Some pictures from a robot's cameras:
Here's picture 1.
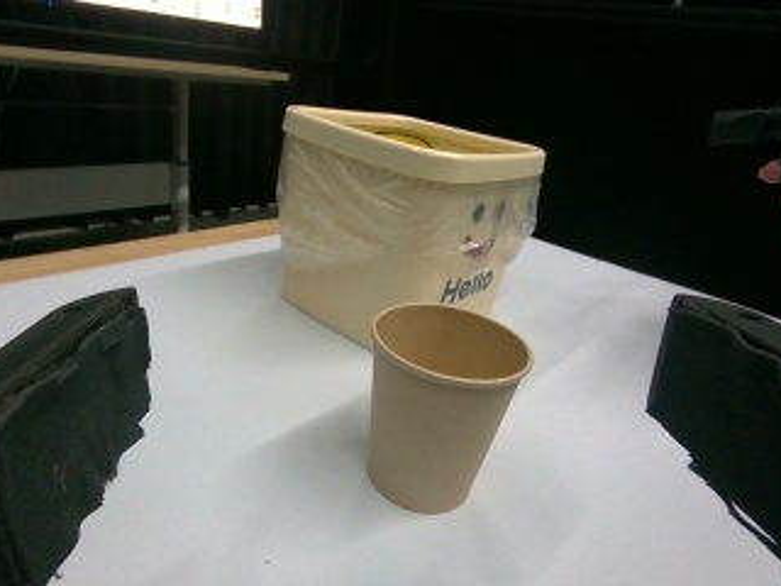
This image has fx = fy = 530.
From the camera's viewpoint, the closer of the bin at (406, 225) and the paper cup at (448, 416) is the paper cup.
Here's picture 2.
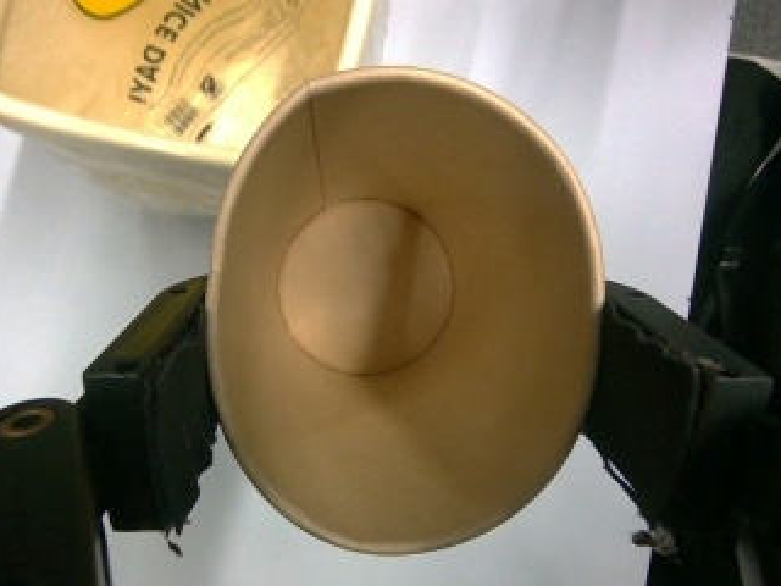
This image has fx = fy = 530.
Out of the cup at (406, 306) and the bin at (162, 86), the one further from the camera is the bin.
